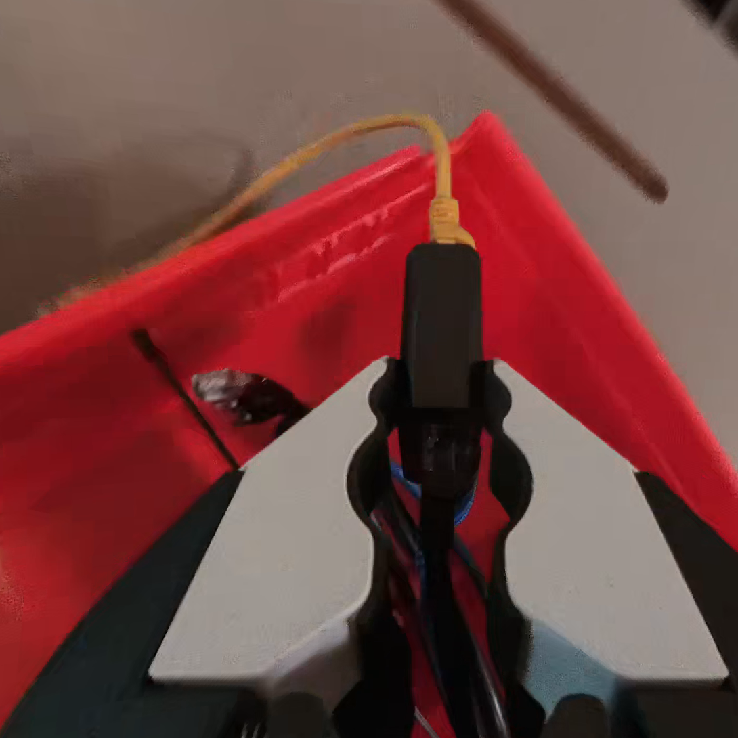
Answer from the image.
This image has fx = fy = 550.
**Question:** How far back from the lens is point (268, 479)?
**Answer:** About 0.096m

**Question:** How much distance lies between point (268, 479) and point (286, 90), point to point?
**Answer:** About 0.274m

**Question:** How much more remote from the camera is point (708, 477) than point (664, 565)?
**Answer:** About 0.129m

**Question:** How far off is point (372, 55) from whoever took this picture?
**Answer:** About 0.332m

